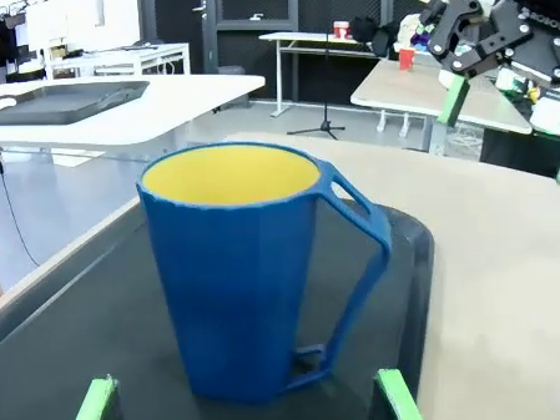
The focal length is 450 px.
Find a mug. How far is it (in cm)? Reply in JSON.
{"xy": [243, 268], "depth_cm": 17.6}
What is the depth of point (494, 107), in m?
1.394
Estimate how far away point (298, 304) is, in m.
0.207
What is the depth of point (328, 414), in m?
0.220
